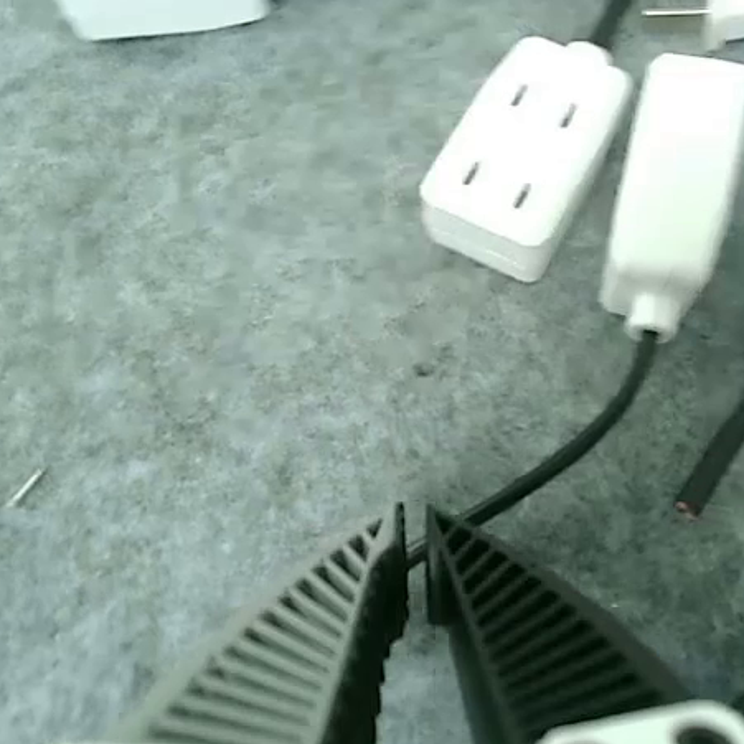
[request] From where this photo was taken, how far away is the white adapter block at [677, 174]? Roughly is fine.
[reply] 13 centimetres
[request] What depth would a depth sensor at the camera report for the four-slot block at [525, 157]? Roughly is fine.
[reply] 14 centimetres
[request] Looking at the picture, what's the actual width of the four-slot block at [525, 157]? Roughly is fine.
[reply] 3 centimetres
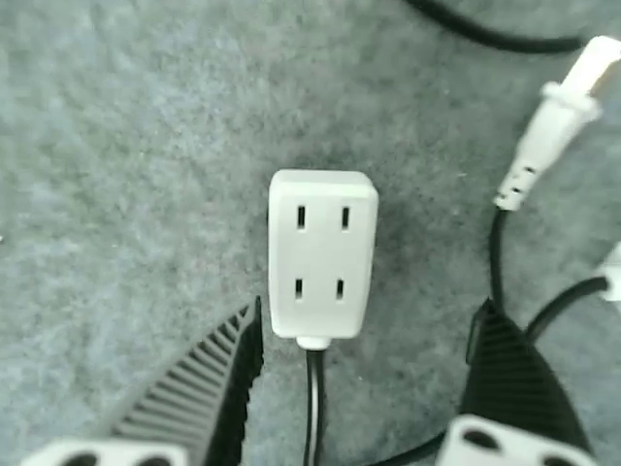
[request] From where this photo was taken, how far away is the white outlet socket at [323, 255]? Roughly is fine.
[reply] 11 centimetres
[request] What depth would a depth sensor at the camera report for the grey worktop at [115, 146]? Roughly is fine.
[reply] 12 centimetres
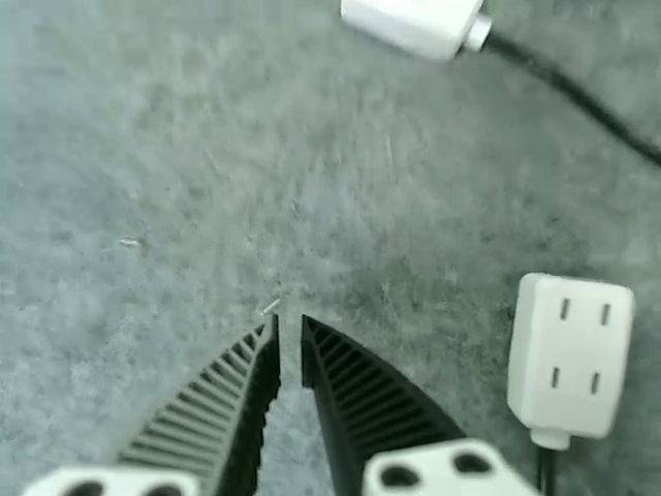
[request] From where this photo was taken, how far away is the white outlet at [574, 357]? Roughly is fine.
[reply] 13 centimetres
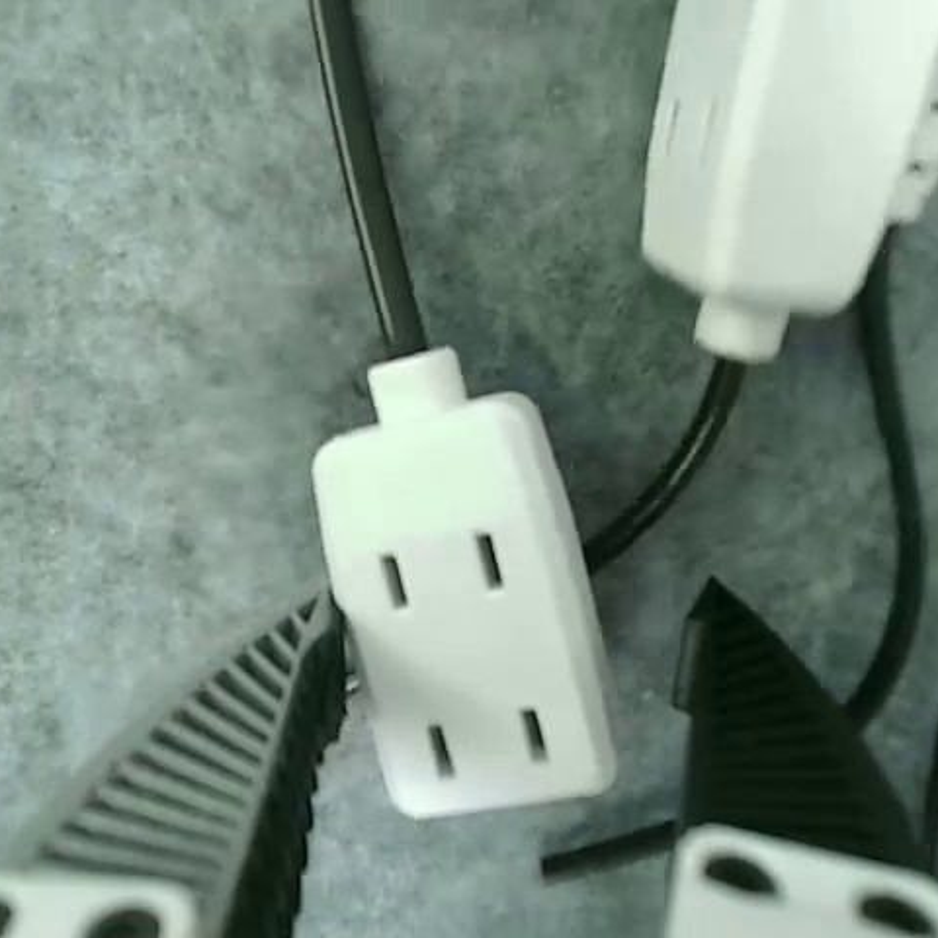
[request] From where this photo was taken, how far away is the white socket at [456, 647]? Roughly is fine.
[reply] 10 centimetres
